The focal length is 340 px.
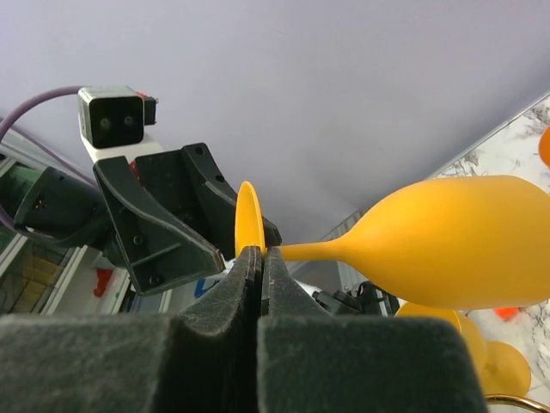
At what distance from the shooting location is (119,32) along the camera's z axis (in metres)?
0.525

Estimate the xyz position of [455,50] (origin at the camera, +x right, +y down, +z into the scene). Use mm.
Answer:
(294, -263, 552)

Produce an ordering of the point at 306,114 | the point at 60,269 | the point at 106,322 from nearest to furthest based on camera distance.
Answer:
the point at 106,322 → the point at 306,114 → the point at 60,269

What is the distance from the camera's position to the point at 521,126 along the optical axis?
0.568 meters

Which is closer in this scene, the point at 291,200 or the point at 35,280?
the point at 291,200

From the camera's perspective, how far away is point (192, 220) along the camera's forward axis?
10.41 inches

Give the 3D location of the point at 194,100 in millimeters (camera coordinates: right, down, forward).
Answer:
(-150, -196, 606)

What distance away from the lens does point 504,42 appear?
0.545 metres

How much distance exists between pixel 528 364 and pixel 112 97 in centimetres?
53.4

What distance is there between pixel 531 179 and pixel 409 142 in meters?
0.222

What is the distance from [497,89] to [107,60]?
2.227 feet

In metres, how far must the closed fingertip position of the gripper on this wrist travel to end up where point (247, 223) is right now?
0.030

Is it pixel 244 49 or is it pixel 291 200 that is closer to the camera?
pixel 244 49

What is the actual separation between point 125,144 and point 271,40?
0.365 meters

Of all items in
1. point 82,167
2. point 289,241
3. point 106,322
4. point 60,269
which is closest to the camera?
point 106,322

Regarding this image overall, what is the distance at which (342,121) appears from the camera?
641 mm

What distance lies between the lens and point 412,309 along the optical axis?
0.395 metres

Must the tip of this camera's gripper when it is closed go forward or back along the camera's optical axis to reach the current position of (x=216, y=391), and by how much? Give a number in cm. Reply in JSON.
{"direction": "back", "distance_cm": 9.4}

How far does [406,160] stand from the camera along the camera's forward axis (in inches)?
27.61

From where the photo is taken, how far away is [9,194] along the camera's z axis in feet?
6.653

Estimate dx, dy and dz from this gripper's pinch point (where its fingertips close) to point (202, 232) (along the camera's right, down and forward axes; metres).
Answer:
(-0.054, -0.001, 0.117)

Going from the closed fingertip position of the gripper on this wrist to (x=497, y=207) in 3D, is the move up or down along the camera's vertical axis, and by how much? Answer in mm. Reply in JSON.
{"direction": "up", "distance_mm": 20}

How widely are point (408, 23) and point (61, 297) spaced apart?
221.4 cm

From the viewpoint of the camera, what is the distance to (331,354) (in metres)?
0.030

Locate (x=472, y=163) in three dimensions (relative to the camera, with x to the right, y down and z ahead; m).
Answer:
(0.357, -0.084, 0.613)

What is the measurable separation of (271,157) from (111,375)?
2.224 ft
